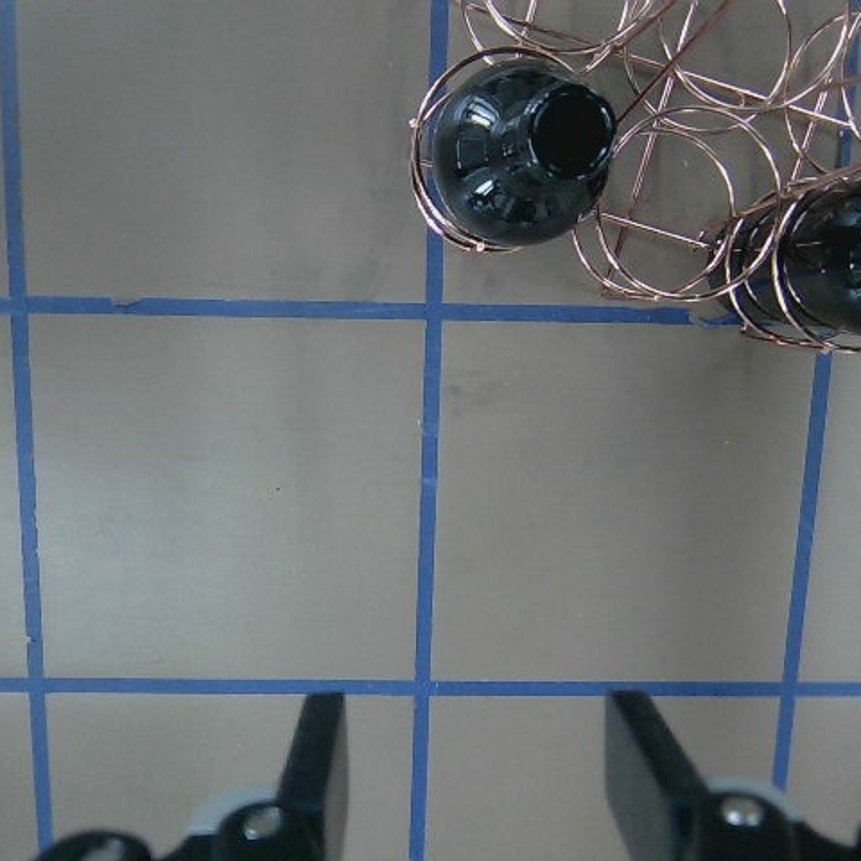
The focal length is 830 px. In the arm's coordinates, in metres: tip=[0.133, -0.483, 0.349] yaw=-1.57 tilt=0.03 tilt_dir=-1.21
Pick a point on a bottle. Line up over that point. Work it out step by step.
Bottle: pixel (522, 139)
Spot straight below the gripper: (419, 467)
Offset right in the picture: about 0.025 m
Offset up in the picture: about 0.133 m
Picture right, in the arm's axes = (cos(yaw), sin(yaw)) = (cos(-1.57), sin(-1.57)) = (0.001, -1.000)
Picture up, in the arm's axes = (-sin(yaw), cos(yaw)) = (1.000, 0.001)
Move = offset right * picture right + offset up * picture up = 0.025 * (0.001, -1.000) + 0.133 * (1.000, 0.001) = (0.133, -0.025) m
Goal = tip + move = (0.133, -0.483) + (0.133, -0.025) = (0.266, -0.508) m
Length of the move = sqrt(0.133^2 + (-0.025)^2) = 0.135 m
Lined up before moving (within 0.02 m)? 0.135 >= 0.02, so no
